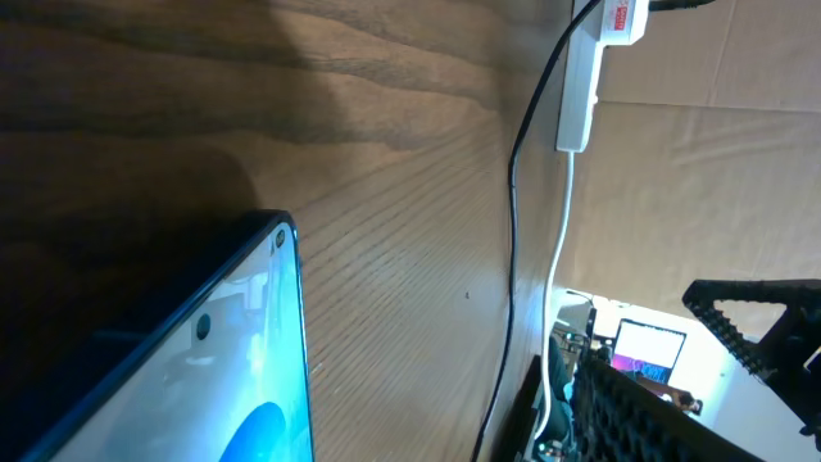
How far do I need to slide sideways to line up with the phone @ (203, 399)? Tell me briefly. 0.031 metres to the left.
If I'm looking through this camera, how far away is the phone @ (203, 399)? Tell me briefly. 0.064 metres or so.
